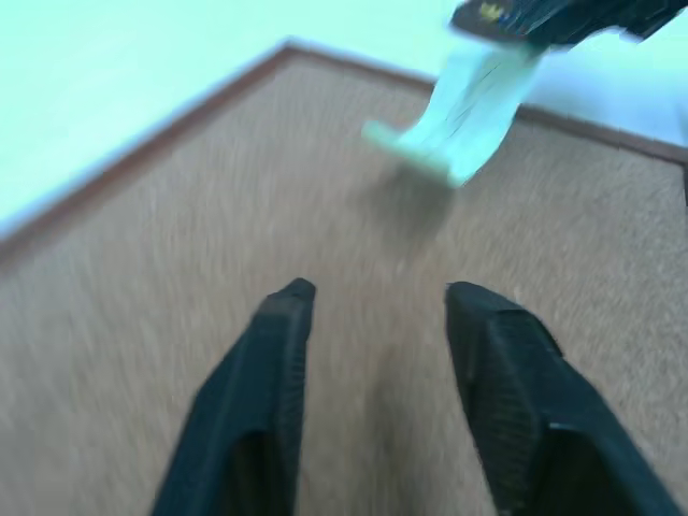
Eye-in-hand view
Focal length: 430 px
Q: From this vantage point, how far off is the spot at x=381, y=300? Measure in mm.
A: 176 mm.
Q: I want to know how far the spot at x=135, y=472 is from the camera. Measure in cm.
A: 12.9 cm.
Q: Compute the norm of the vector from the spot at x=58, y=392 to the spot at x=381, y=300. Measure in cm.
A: 12.2 cm.
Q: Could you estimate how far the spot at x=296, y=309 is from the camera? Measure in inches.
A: 3.3 in.
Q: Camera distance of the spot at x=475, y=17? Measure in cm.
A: 38.3 cm.
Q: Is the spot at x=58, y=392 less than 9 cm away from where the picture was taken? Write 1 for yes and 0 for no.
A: 0
